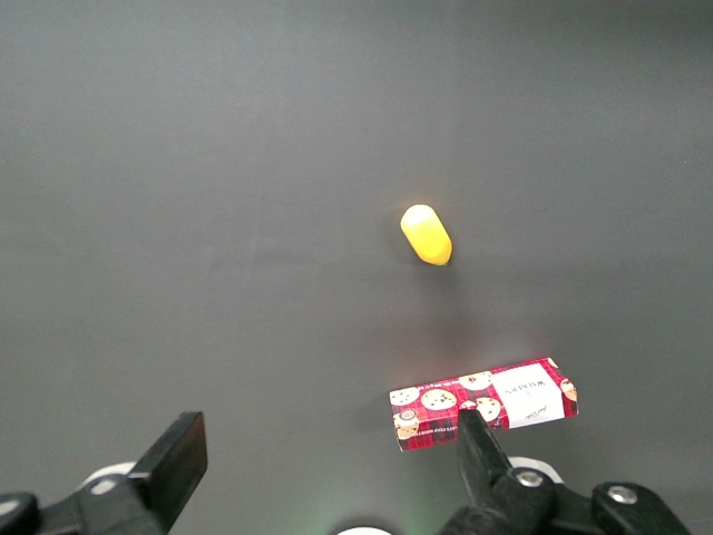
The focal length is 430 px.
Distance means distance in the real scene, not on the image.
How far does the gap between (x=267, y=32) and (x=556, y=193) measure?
0.417 m

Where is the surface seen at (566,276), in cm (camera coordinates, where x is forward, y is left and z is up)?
(59.1, -28.4, -0.5)

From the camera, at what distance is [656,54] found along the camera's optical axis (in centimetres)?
52.9

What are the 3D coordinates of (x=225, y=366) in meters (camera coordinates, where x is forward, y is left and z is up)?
(0.624, 0.194, -0.134)

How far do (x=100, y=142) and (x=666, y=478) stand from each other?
948 mm

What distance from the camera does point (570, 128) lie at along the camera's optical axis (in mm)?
548

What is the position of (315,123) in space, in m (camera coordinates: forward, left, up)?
(0.546, 0.055, 0.190)

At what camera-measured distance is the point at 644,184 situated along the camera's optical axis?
565 millimetres

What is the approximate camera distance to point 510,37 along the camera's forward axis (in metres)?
0.523

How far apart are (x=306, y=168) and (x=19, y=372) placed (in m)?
0.514

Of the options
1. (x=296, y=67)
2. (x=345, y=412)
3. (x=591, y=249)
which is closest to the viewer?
(x=296, y=67)

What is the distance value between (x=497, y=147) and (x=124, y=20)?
48.7 centimetres

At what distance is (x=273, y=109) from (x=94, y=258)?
319 millimetres

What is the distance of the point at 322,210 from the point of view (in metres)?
0.573

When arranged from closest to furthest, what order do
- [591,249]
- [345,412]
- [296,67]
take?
[296,67] < [591,249] < [345,412]

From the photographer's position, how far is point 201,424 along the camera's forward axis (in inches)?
5.41

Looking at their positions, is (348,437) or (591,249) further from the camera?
(348,437)

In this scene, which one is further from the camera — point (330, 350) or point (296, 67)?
point (330, 350)

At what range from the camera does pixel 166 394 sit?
63.4 cm

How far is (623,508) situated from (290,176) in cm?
52.7

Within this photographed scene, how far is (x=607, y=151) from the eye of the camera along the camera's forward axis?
0.555m

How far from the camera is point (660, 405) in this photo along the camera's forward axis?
63.0cm

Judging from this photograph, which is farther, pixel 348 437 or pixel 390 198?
pixel 348 437
